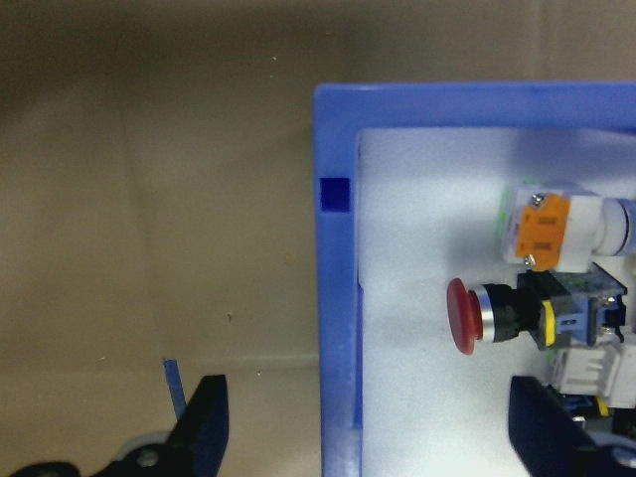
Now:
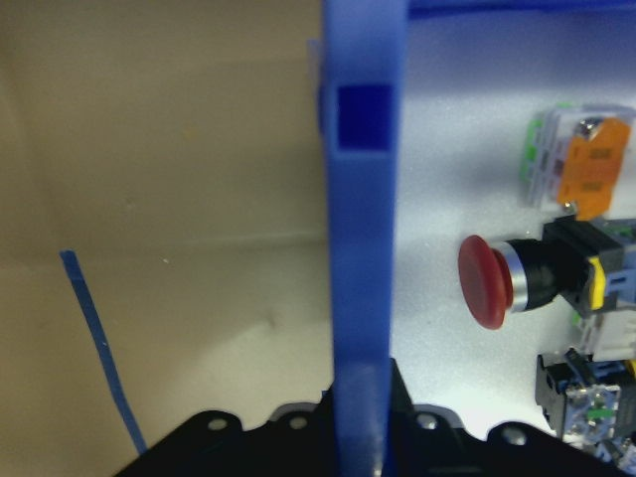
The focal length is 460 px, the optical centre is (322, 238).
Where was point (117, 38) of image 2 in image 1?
[238, 179]
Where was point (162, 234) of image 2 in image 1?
[258, 348]
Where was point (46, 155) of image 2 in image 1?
[163, 275]
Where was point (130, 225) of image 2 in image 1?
[230, 339]
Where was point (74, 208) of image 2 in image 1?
[181, 321]
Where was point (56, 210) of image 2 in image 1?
[165, 323]
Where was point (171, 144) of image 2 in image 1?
[275, 268]
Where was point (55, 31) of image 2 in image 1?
[185, 173]
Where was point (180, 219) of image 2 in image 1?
[276, 335]
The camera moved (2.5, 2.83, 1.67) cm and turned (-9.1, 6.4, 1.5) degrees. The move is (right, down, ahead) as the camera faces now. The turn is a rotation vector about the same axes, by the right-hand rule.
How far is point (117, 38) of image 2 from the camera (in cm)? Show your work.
Same point in image 1: (238, 179)
Lens distortion: small
With the camera's turn undone = (238, 179) rotated by (9.1, -6.4, -1.5) degrees = (177, 103)
Shift in y = 103 - 38 = 65 px
Pixels from centre = 103 - 238 = -135 px
Depth = (focal length * move down - pixels from centre * move ahead) / shift = (460 * 2.83 - (-135) * 1.67) / 65 = (1301.8 - (-225.45)) / 65 = 1527.25 / 65 = 23.5 cm
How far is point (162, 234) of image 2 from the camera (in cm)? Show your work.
Same point in image 1: (258, 348)
Lens distortion: small
With the camera's turn undone = (258, 348) rotated by (9.1, -6.4, -1.5) degrees = (209, 277)
Shift in x = 209 - 162 = 47 px
Pixels from centre = 209 - 322 = -113 px
Depth = (focal length * move right - pixels from centre * move ahead) / shift = (460 * 2.5 - (-113) * 1.67) / 47 = (1150 - (-188.71)) / 47 = 1338.71 / 47 = 28.5 cm
